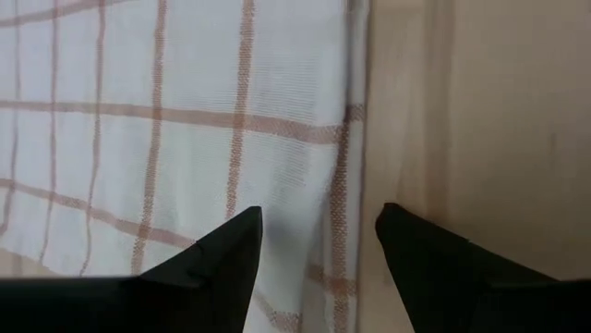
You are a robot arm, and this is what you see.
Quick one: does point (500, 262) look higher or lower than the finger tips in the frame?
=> In the frame, point (500, 262) appears lower than the finger tips.
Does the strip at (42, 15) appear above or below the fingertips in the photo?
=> The strip at (42, 15) appears above the fingertips in the photo.
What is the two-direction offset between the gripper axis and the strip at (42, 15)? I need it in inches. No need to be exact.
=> Go 7 in to the left and 3 in up.
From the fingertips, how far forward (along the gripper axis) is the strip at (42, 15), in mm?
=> Roughly 121 mm.
